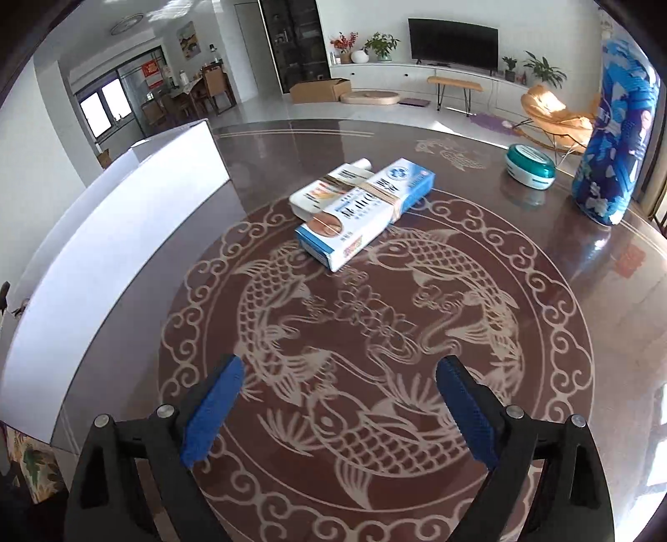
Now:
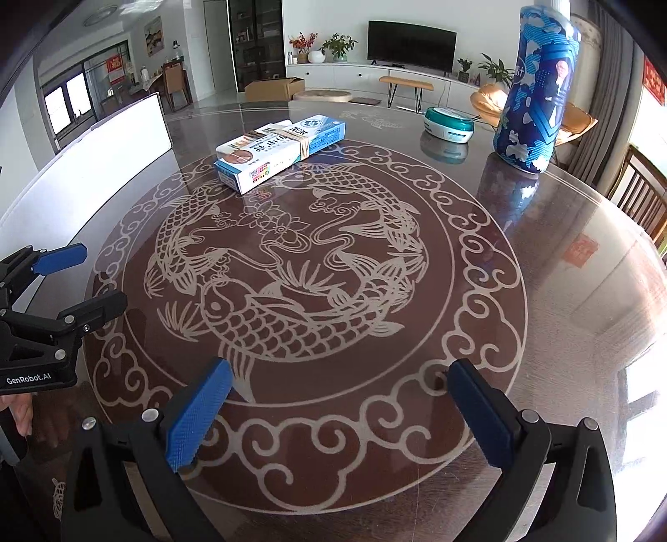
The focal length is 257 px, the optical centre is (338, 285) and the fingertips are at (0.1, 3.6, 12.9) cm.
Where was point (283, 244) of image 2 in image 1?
[391, 352]
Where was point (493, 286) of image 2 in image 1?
[571, 389]
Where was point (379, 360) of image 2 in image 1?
[474, 472]
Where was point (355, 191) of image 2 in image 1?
[456, 275]
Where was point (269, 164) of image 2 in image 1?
[363, 237]
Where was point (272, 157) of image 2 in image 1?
[365, 229]
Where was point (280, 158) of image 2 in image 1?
[373, 228]
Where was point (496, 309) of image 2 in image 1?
[569, 413]
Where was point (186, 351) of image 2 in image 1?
[299, 463]
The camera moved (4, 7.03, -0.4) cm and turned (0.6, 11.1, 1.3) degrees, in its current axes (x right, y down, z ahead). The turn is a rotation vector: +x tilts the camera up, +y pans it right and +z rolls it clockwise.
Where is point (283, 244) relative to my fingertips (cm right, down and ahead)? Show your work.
Match in image 1: (391, 352)
Lens distortion: small
With the camera's turn undone = (391, 352) rotated by (-0.6, -11.1, -1.3) degrees = (342, 353)
Disparity in y = 353 − 244 = 109 px
Pixels from centre = 353 − 285 = 68 px
Depth = (focal length × move down − pixels from centre × move ahead) ÷ disparity = (257 × 7.03 − 68 × (-0.4)) ÷ 109 = (1806.71 − (-27.2)) ÷ 109 = 1833.91 ÷ 109 = 16.8 cm
Right of the camera = (x − centre x) × depth ÷ focal length = (283 − 338) × 16.8 ÷ 257 = -3.6 cm
Down from the camera = (y − centre y) × depth ÷ focal length = (244 − 285) × 16.8 ÷ 257 = -2.7 cm
Offset = (right, down, depth) − fingertips = (-3.6, -2.7, 16.8) − (0.1, 3.6, 12.9) = (-3.7, -6.3, 3.9) cm
Between the fingers? no
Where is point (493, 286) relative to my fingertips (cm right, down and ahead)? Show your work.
Match in image 1: (571, 389)
Lens distortion: too large to triangulate
Estimated depth ≈ 14.3 cm
Right of the camera ≈ 9.9 cm
Down from the camera ≈ 0.1 cm
Offset = (right, down, depth) − fingertips = (9.9, 0.1, 14.3) − (0.1, 3.6, 12.9) = (9.8, -3.5, 1.4) cm
Between the fingers? no
